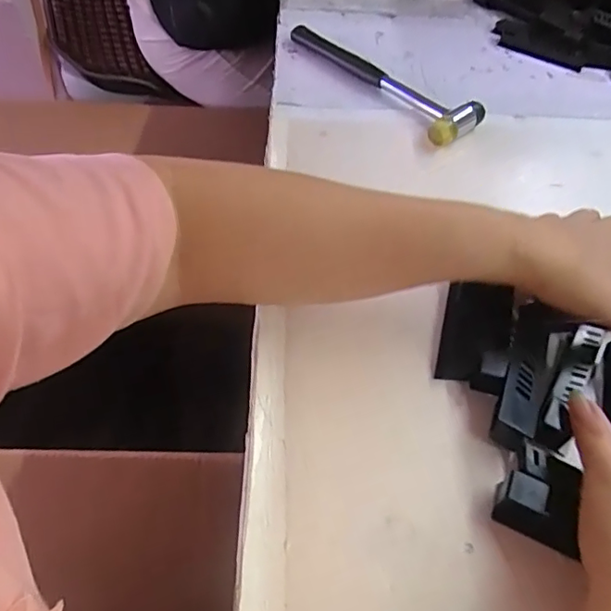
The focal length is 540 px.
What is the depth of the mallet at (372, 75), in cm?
55.7
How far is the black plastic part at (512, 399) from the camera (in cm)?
32.8
